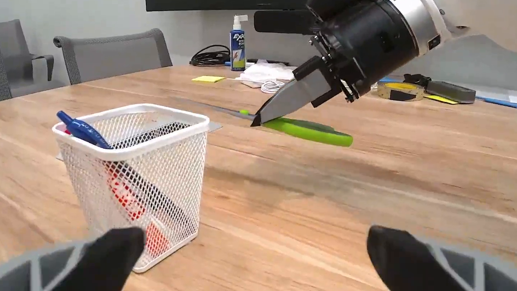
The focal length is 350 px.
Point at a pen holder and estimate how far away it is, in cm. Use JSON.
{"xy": [144, 182], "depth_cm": 24.0}
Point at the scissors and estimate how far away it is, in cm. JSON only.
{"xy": [298, 128], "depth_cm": 35.6}
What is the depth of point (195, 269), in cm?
27.6
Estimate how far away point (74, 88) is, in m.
0.945
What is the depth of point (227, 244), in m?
0.307
